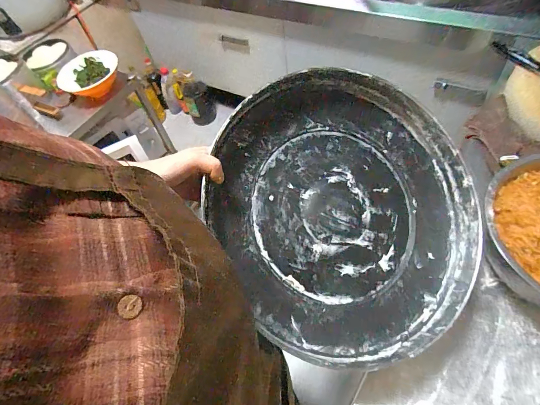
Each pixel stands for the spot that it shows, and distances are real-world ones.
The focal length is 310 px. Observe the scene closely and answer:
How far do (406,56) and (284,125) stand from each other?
99.4cm

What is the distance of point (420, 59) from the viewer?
1182 mm

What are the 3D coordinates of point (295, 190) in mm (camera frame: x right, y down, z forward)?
(38, -18, 460)

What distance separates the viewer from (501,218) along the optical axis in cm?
52.4

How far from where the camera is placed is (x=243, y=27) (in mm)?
1482

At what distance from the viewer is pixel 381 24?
1.13 metres

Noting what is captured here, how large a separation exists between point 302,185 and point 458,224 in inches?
10.09

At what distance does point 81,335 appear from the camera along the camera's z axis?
0.14 metres

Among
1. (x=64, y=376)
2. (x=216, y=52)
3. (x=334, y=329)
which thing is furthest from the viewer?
(x=216, y=52)

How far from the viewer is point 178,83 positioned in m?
1.98

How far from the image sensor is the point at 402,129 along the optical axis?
519 mm

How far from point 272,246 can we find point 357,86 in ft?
0.92

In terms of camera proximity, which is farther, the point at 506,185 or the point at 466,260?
the point at 506,185

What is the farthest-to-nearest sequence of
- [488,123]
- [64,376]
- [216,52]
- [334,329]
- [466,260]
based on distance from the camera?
[216,52], [488,123], [466,260], [334,329], [64,376]

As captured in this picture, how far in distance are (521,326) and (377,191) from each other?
0.32 m

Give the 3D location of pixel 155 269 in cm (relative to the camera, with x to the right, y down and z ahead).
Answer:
(-6.8, 4.0, 18.2)

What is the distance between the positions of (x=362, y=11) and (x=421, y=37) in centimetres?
22.4

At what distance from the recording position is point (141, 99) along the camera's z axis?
1.10m

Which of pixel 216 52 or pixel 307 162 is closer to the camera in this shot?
pixel 307 162

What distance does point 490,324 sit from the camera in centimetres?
50.4

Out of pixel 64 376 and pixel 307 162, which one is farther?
pixel 307 162

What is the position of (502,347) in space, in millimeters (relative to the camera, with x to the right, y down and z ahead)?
(360, 224, 490)

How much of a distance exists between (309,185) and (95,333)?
36.2 centimetres
